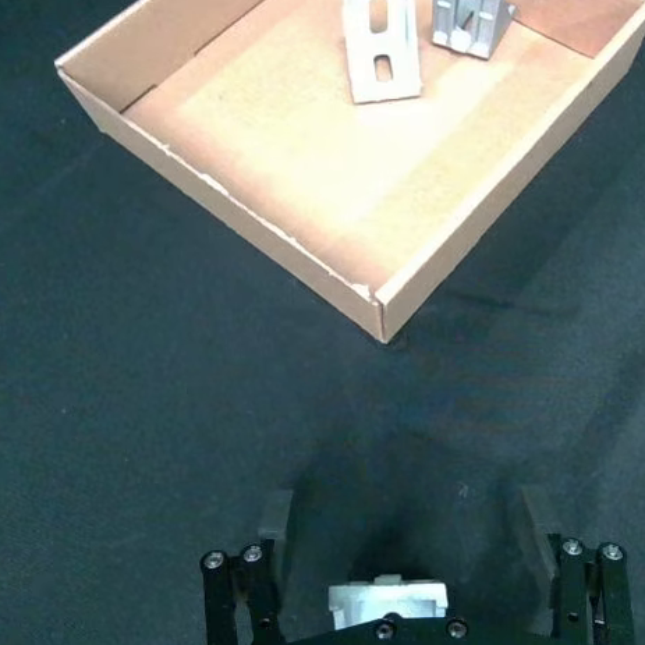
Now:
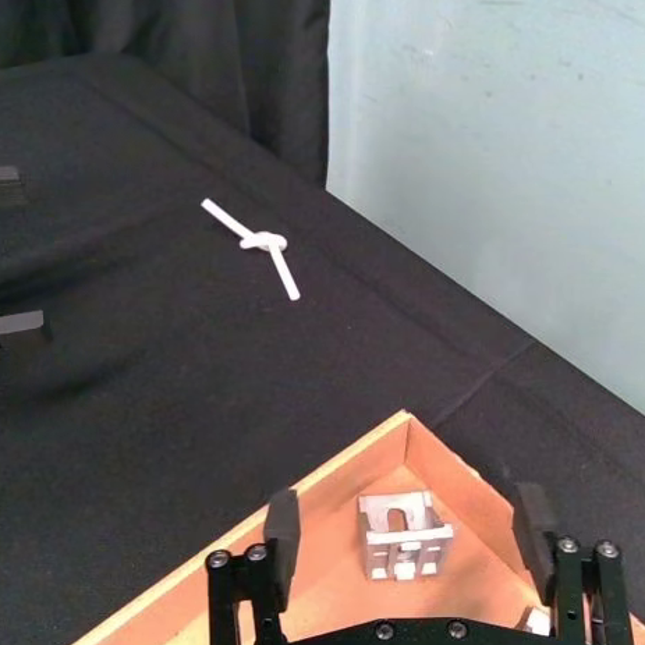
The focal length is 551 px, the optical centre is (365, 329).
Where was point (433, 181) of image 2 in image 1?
out of view
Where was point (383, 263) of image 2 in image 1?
out of view
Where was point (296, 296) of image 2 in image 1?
out of view
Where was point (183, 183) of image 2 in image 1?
out of view
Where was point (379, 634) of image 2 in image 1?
on the gripper
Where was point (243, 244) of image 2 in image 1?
out of view
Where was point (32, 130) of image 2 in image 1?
out of view
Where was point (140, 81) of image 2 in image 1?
out of view
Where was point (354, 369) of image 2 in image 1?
out of view
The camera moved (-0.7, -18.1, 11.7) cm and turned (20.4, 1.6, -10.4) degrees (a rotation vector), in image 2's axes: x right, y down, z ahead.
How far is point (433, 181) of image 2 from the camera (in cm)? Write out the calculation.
Same point in image 1: out of view, so can't triangulate
Depth: about 76.8 cm
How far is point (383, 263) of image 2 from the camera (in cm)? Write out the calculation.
Same point in image 1: out of view, so can't triangulate
Depth: about 40.0 cm
